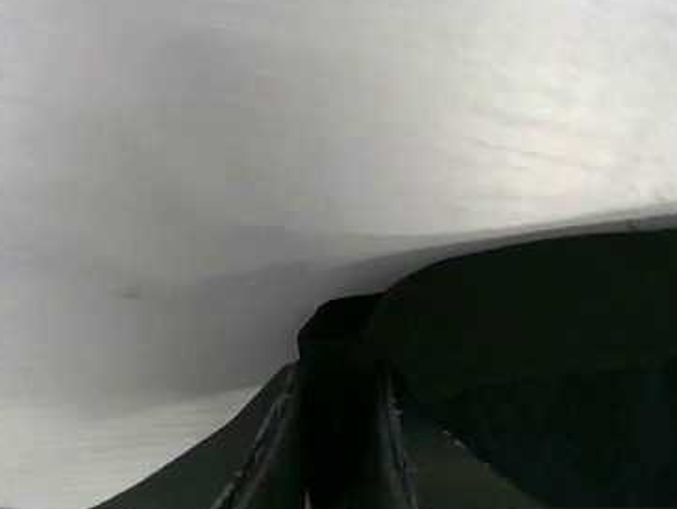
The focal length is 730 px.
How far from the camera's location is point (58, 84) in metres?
0.113

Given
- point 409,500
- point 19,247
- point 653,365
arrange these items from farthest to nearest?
point 653,365
point 19,247
point 409,500

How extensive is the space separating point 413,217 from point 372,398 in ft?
0.119

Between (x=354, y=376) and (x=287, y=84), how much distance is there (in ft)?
0.195

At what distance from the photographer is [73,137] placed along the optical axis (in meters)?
0.118

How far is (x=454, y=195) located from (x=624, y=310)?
63mm

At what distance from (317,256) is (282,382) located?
0.086 feet

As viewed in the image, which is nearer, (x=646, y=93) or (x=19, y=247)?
(x=19, y=247)

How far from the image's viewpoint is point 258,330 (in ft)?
0.482

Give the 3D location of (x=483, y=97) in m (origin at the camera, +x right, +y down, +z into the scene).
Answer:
(0.027, -0.029, 0.135)

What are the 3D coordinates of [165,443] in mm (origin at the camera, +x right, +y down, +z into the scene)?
(-37, 40, 155)

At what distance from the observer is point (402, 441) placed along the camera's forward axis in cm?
9.8

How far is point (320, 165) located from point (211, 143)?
0.066 ft

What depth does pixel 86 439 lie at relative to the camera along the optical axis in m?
0.148

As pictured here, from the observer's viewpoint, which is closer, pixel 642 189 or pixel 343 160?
pixel 343 160

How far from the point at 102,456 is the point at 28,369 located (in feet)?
0.089

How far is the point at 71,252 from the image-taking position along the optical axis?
127 millimetres

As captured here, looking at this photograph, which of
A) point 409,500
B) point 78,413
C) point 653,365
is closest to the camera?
point 409,500

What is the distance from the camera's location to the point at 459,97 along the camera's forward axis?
13.3cm

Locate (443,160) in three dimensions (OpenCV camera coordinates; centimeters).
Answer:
(2.0, -1.8, 13.9)

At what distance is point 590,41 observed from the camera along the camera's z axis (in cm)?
13.6

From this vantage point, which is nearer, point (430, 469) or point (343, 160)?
point (430, 469)

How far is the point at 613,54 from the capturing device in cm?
13.8
